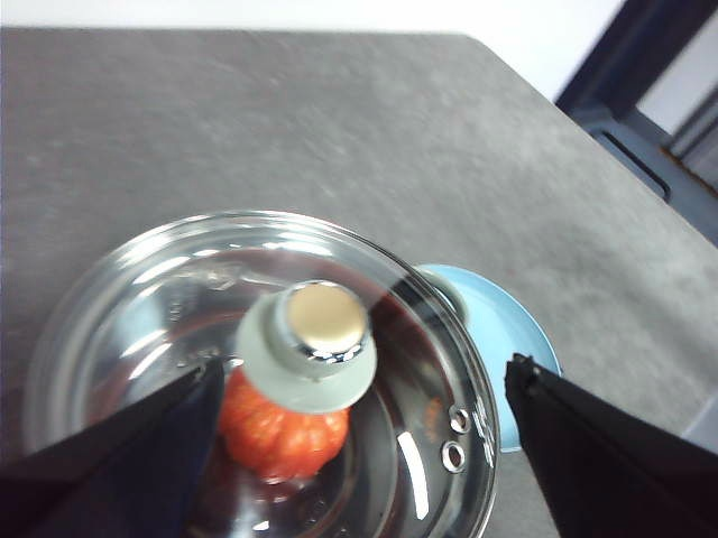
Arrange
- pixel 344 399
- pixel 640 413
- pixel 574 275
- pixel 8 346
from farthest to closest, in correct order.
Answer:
pixel 574 275, pixel 640 413, pixel 8 346, pixel 344 399

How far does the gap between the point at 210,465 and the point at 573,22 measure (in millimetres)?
1359

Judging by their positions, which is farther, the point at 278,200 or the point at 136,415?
the point at 278,200

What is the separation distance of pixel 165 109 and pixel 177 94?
35 mm

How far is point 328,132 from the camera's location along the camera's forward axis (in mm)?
677

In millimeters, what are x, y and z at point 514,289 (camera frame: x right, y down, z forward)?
(175, 24, 608)

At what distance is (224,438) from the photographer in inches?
11.44

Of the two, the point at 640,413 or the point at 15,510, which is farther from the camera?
the point at 640,413

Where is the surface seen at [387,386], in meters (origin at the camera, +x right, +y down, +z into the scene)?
(0.014, 0.080, 0.347)

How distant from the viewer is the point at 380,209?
0.616 metres

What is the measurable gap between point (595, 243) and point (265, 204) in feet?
1.554

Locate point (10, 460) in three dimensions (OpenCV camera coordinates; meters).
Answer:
(-0.228, 0.122, 0.324)

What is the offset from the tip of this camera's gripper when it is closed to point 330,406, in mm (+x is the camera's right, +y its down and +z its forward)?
(-17, 35, 98)

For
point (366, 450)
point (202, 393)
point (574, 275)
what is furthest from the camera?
point (574, 275)

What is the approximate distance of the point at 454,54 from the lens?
3.276 feet

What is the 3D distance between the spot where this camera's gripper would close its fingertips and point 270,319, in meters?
0.111

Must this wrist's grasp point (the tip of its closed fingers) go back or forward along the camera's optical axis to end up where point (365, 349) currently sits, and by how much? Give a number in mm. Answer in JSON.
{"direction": "forward", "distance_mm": 120}

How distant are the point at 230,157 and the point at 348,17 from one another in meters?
0.445

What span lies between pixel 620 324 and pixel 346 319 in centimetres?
51.9

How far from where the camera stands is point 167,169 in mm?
532

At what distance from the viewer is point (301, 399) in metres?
0.228

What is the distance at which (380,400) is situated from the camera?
34.8 cm

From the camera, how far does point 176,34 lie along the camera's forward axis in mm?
698

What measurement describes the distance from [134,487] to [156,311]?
0.745 feet

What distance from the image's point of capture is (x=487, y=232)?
0.660 metres

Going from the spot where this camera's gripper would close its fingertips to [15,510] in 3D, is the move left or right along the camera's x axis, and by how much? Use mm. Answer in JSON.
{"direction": "left", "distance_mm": 45}

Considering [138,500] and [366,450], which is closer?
[138,500]
